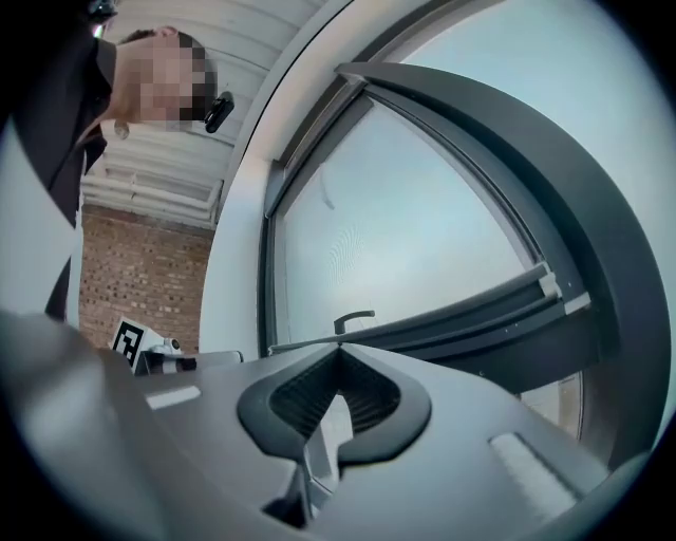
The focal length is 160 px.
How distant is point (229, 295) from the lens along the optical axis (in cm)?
61.5

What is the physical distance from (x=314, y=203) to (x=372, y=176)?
312 millimetres

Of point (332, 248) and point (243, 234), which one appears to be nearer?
point (332, 248)

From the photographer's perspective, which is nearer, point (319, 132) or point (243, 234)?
point (319, 132)

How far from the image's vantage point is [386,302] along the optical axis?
0.325 meters

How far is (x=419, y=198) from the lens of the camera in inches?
11.92

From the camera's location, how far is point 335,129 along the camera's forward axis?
51.3 cm

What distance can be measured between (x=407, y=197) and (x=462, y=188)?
0.387 ft

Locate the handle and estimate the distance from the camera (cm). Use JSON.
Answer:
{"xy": [339, 325], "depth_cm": 38.9}

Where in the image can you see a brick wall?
(136, 275)

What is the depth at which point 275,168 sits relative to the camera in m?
1.152

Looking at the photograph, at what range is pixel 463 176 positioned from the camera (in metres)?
0.215

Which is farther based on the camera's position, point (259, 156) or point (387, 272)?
point (259, 156)

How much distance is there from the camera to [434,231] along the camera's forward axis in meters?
0.271

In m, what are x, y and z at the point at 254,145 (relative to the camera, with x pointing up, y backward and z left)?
(0.978, -1.031, 0.725)

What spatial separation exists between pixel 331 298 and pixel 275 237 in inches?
21.29

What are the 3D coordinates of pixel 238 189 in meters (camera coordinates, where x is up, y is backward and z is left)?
(0.481, -0.867, 0.672)

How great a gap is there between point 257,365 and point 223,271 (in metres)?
0.762

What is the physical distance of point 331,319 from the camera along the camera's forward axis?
44.7 cm
